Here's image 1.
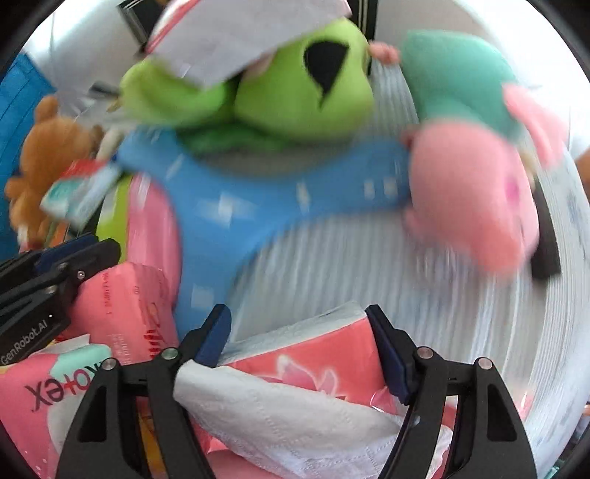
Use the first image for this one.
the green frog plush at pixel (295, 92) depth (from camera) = 4.0 in
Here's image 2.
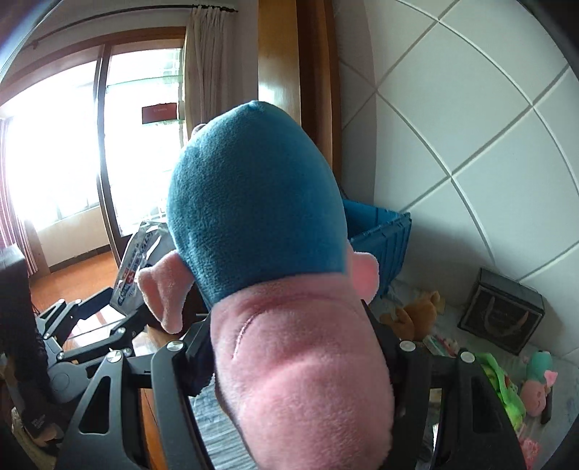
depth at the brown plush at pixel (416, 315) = 19.1 in
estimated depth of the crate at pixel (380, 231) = 19.2 in
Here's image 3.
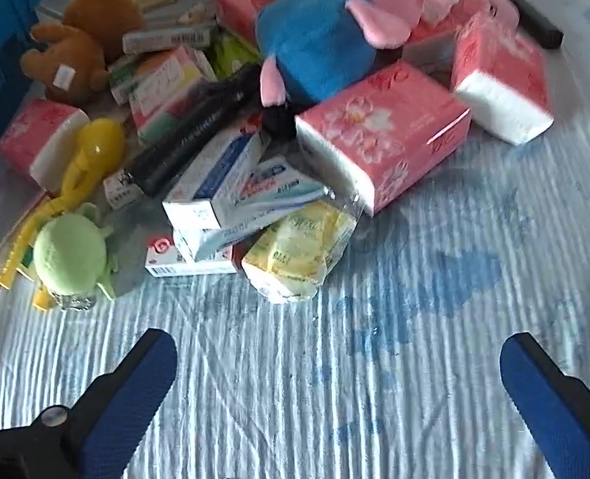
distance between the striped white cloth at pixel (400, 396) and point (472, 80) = 9.6 in
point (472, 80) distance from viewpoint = 10.7 in
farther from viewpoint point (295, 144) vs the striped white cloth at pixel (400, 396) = point (295, 144)
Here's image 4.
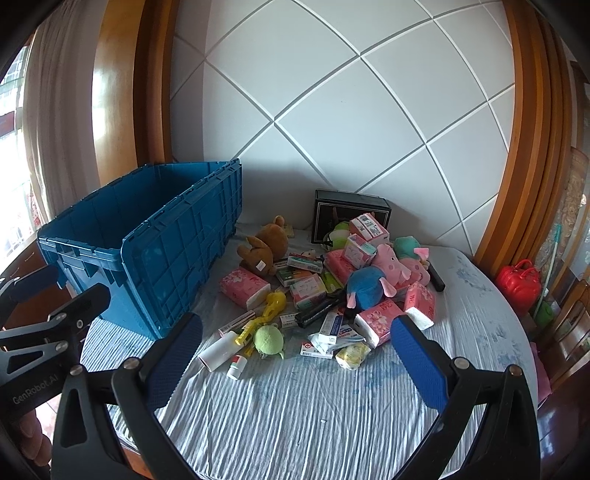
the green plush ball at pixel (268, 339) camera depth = 17.4 in
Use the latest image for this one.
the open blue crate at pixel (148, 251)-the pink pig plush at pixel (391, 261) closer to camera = the open blue crate
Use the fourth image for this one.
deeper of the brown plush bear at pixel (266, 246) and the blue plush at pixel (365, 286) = the brown plush bear
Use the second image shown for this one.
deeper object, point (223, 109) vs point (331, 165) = point (223, 109)
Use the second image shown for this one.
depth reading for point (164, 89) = 44.6 in
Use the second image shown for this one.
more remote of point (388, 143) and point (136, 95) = point (136, 95)
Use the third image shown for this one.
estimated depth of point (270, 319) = 10.4 in
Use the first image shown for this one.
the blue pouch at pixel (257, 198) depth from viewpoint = 5.2 in
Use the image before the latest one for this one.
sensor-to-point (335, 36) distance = 10.5 in
